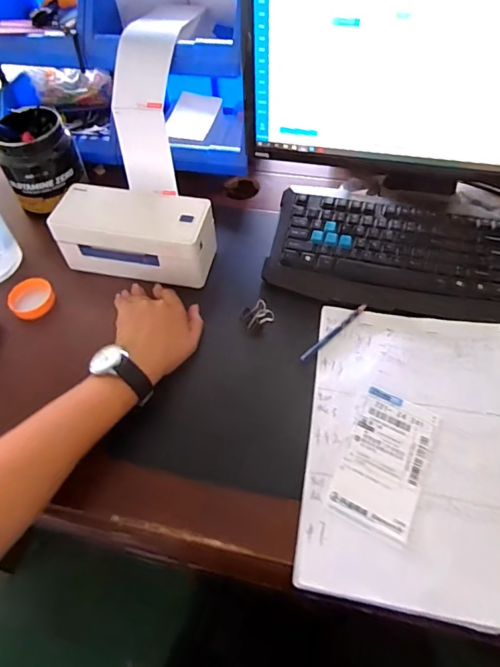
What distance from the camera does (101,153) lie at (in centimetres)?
77.7

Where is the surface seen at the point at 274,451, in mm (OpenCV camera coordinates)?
(29, 139, 608)

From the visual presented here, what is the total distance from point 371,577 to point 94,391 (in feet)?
1.00

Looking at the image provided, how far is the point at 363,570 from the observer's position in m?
0.45

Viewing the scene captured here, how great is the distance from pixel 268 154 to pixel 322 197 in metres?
0.10

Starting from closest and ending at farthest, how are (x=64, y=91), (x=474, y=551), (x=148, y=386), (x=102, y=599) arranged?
(x=474, y=551) → (x=148, y=386) → (x=64, y=91) → (x=102, y=599)

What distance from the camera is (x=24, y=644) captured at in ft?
4.04

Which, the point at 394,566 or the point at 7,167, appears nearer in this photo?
the point at 394,566

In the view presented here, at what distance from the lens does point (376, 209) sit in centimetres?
64.3

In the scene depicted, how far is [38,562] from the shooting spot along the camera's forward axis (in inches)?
49.72

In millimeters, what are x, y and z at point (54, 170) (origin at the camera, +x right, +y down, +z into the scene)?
(-295, -245, 664)

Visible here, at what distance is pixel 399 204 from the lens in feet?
2.13

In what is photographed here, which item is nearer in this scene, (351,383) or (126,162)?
(351,383)

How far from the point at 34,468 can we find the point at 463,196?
68.0 cm

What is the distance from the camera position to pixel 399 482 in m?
0.49

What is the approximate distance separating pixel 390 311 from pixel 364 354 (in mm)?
76

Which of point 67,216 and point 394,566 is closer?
point 394,566

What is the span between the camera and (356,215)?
25.23 inches

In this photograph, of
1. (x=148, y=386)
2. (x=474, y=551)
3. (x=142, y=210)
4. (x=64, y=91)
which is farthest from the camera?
(x=64, y=91)

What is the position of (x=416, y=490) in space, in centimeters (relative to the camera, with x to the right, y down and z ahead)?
(15.9, 14.4, 48.1)

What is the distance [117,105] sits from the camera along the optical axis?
0.60 metres

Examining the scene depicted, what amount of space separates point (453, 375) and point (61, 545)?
3.696 feet

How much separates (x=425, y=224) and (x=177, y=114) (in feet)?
1.51
